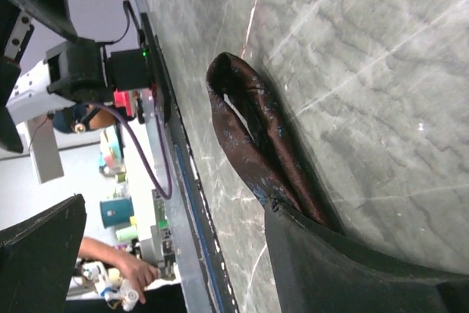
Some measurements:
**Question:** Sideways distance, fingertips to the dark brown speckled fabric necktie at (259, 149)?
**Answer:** right 0.04 m

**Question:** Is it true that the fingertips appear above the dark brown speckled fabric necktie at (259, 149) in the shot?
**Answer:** nope

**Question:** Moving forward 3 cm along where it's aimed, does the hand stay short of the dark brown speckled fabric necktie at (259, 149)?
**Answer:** nope

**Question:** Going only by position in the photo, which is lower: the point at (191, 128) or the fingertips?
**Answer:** the fingertips

